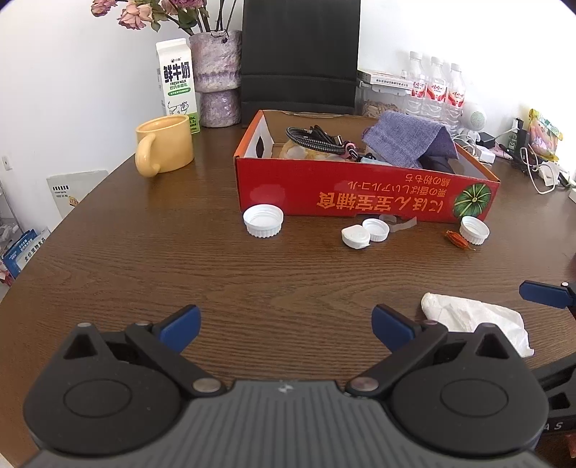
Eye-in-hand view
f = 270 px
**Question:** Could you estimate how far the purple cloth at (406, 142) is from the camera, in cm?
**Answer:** About 30.1 cm.

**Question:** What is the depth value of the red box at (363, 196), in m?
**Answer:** About 0.282 m.

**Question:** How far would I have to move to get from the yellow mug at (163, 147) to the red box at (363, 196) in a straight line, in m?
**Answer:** About 0.305 m.

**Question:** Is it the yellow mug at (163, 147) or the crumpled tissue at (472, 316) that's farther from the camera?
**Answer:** The yellow mug.

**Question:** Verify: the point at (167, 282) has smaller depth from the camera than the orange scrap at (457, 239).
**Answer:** Yes.

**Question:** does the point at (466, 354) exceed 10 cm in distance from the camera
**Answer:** No.

